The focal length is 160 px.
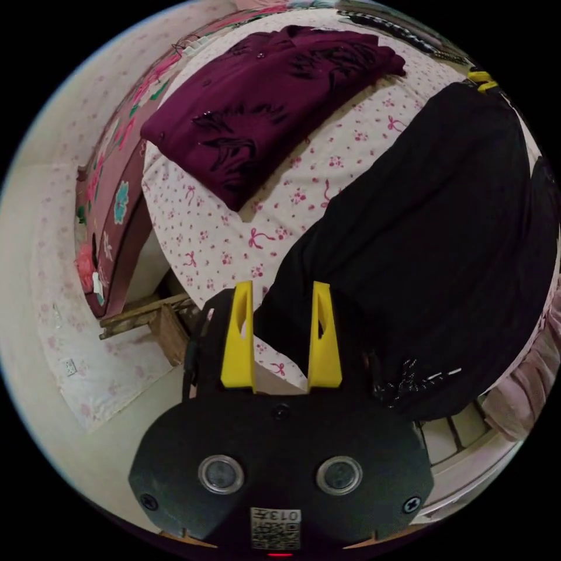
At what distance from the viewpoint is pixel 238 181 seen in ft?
0.56

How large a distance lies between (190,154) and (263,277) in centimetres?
20.6

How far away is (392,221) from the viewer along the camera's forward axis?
154 millimetres

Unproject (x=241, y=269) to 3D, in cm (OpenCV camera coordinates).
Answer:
(-6.3, -2.3, 24.3)

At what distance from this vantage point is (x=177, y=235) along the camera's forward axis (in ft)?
0.88

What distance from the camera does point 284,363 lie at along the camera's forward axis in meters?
0.26

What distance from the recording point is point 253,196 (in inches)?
8.30

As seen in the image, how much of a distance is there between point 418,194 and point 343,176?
9.4cm

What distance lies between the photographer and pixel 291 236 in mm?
211

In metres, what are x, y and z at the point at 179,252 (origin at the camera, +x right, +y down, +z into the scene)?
(-0.200, -0.063, 0.275)

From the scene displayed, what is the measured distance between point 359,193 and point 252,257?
16.3 centimetres

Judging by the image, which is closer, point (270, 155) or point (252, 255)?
point (270, 155)

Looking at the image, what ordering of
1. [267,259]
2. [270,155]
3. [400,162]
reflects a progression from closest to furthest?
[400,162], [270,155], [267,259]

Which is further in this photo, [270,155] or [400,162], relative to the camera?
[270,155]

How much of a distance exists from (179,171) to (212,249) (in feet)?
0.61

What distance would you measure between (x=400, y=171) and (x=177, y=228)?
358 millimetres

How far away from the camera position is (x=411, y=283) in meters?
0.16

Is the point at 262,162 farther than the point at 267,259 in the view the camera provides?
No

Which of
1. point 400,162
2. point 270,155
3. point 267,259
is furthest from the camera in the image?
point 267,259

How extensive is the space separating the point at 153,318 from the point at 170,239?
113.4cm

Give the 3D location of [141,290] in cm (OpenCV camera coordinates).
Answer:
(-121.1, 4.9, 109.1)

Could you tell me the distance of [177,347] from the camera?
1007mm

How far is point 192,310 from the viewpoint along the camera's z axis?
1572 millimetres
